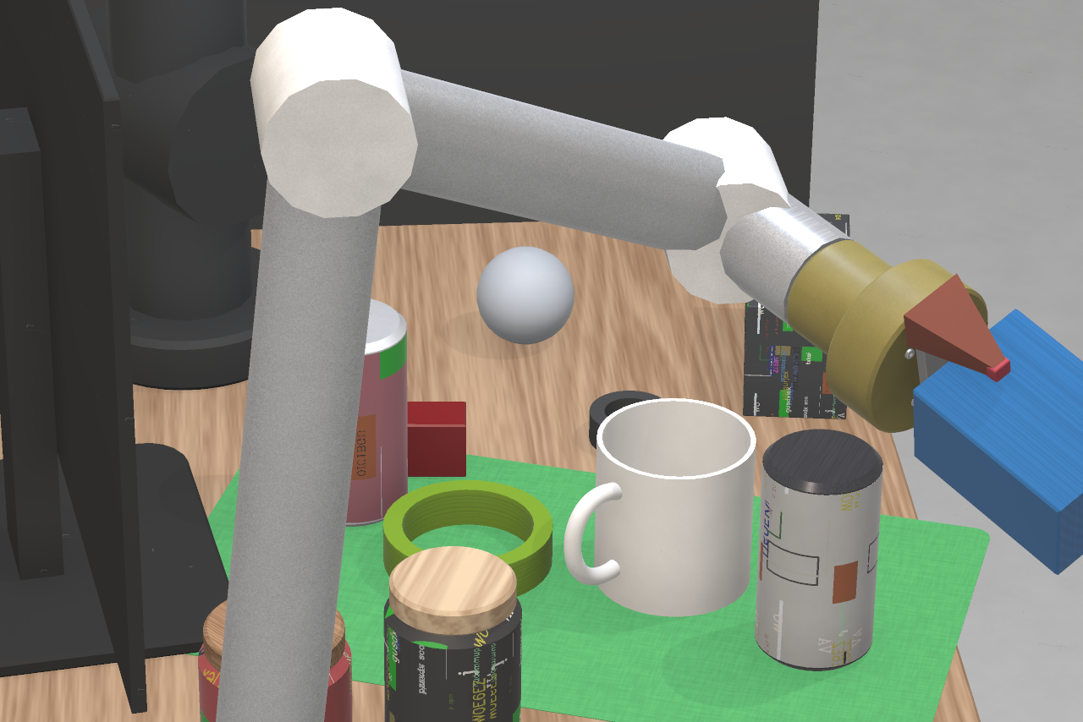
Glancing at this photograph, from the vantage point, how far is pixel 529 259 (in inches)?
99.70

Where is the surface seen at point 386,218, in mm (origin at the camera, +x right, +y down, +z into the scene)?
(-109, -100, 2843)

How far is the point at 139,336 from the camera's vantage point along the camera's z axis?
2.495m

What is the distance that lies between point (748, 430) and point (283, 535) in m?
0.577

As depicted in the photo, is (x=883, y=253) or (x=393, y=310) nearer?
(x=393, y=310)

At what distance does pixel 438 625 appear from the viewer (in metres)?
2.030

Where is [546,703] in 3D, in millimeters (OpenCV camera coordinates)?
(3, 188, 2213)

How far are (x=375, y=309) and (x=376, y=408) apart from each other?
0.195 feet

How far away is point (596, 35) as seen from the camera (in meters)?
2.786

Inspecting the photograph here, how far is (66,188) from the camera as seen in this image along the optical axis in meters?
2.078

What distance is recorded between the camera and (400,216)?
2843 millimetres

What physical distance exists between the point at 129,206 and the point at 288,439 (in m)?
0.771

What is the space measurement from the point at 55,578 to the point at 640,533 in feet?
1.097

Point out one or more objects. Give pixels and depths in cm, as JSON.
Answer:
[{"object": "block", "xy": [437, 439], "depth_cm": 240.5}, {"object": "ball", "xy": [525, 295], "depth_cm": 252.3}]

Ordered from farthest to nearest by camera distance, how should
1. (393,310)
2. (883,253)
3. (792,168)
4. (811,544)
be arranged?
(883,253), (792,168), (393,310), (811,544)

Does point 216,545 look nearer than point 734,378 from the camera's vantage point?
Yes

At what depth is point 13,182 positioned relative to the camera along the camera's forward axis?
2174mm

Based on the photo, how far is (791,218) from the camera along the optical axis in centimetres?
187.7
